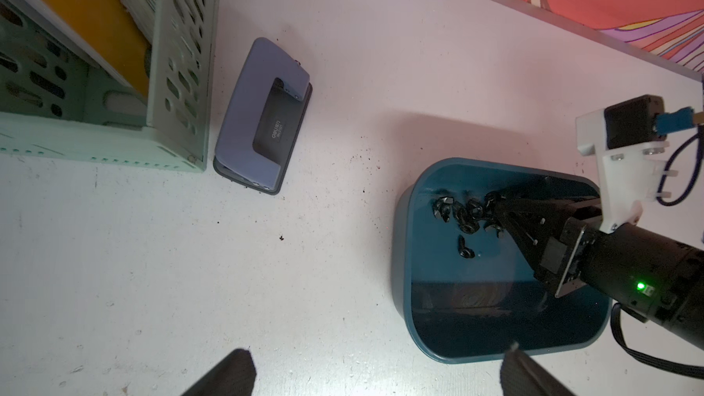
Which way in the image, up or down, should the robot move the dark teal storage box at (x=446, y=288) to put it at the grey hole punch?
Answer: Up
If the robot picked up the grey hole punch, would it need to carry it left or right to reach the dark teal storage box at (x=446, y=288)?
Answer: Right
